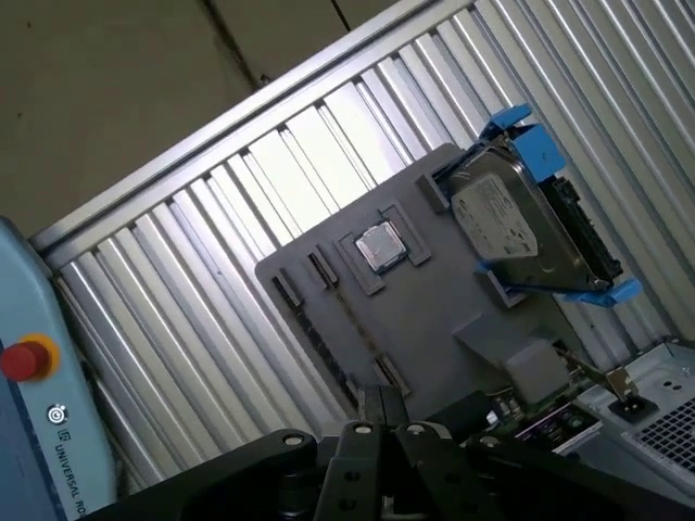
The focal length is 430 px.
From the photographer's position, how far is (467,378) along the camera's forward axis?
373 mm

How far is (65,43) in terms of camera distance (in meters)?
1.107

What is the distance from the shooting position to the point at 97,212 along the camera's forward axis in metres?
0.375

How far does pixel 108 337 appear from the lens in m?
0.378

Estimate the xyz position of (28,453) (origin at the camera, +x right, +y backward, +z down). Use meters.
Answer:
(-0.260, -0.345, 0.153)

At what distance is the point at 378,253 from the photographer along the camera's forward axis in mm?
360

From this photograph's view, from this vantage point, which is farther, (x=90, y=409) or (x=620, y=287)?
(x=90, y=409)

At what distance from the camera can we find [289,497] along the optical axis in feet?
0.342

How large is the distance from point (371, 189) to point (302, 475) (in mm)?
294

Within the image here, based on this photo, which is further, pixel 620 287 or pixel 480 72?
pixel 480 72

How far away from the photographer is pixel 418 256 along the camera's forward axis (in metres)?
0.363

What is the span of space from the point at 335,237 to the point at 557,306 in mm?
206

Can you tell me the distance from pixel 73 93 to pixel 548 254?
1.269 meters

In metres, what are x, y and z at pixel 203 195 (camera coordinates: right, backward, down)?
(-0.127, -0.378, -0.061)

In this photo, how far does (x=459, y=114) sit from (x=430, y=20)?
0.287ft

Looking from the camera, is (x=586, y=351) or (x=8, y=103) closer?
(x=586, y=351)

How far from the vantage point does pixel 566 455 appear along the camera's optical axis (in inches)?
12.35

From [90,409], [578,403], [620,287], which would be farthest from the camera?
[578,403]

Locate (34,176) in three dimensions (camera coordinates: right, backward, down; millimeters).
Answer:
(-819, -1107, -231)

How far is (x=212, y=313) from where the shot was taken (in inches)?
14.88

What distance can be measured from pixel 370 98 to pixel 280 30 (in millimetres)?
825

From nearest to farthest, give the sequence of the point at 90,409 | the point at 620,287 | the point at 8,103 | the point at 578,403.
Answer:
the point at 620,287
the point at 90,409
the point at 578,403
the point at 8,103

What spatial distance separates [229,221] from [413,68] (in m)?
0.210
